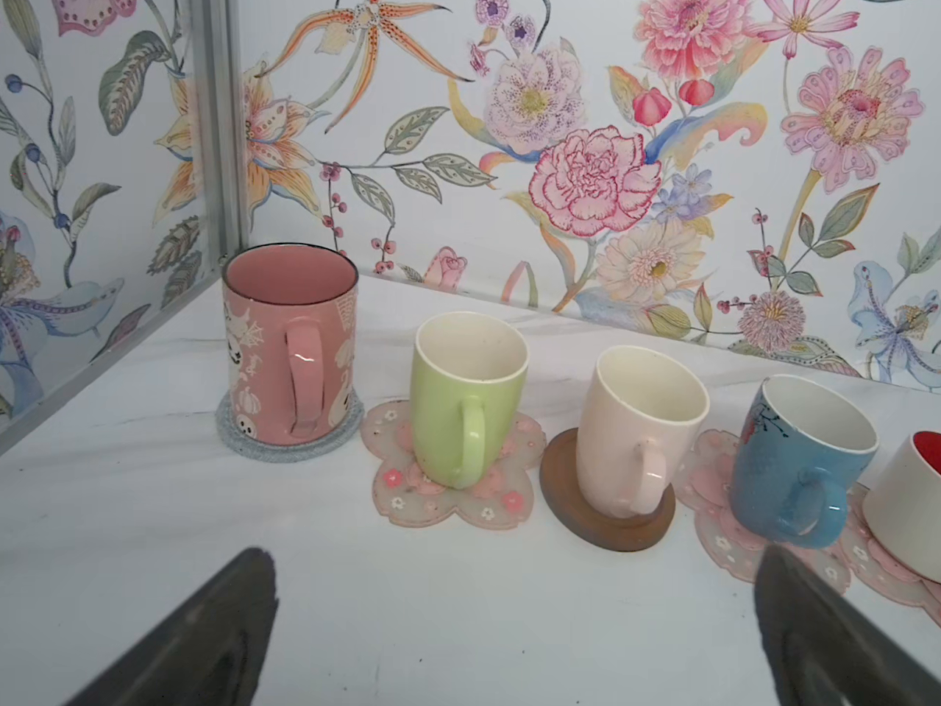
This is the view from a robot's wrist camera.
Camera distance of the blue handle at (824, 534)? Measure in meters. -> 0.355 m
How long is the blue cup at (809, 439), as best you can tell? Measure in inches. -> 4.8 in
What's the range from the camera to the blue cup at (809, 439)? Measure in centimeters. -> 34.4 cm
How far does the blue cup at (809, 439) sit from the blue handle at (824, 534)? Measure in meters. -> 0.070 m
